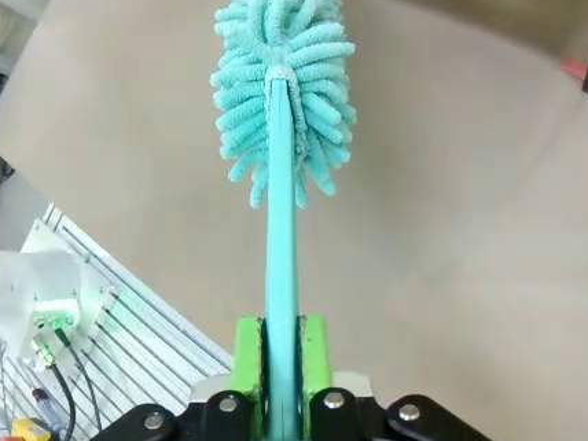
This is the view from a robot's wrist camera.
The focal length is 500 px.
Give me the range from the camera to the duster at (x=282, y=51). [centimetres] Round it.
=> Roughly 21 cm.
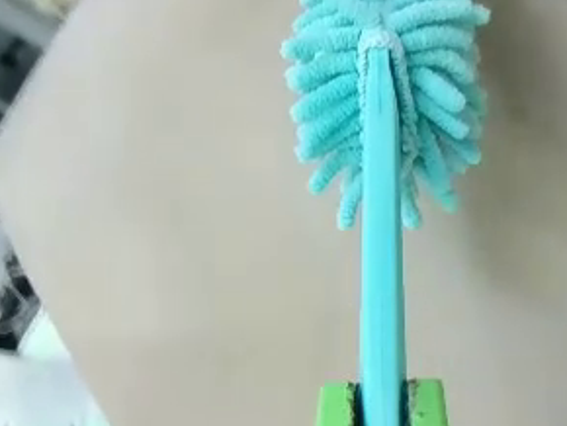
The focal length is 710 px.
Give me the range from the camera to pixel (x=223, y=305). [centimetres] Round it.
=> Roughly 46 cm.
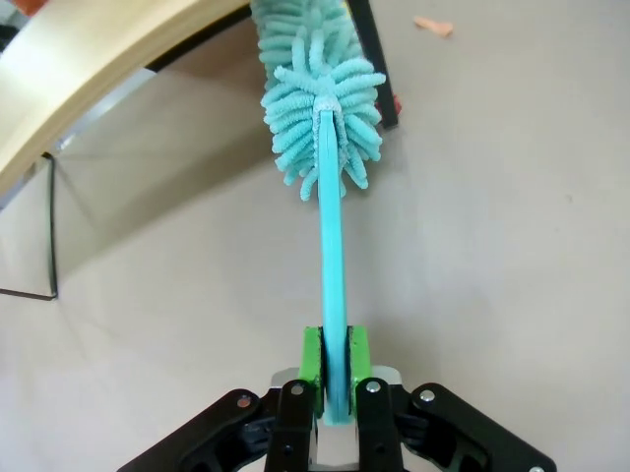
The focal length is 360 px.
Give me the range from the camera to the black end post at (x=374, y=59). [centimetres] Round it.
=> Roughly 16 cm.
